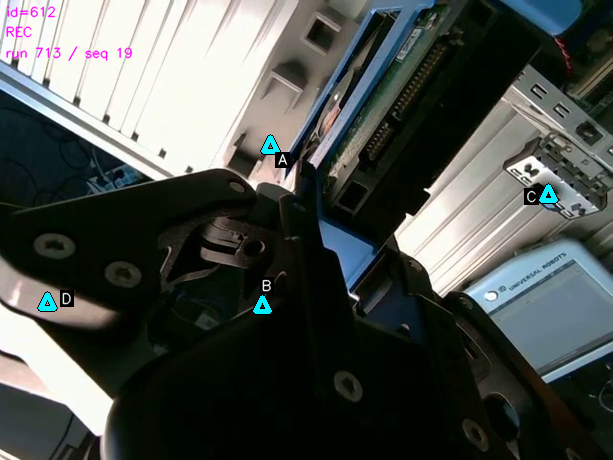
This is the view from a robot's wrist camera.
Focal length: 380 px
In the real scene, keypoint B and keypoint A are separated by forty centimetres, point to point.
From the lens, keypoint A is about forty-six centimetres away.
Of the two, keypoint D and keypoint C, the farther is keypoint C.
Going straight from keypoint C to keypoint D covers thirty-seven centimetres.
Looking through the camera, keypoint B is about nine centimetres away.
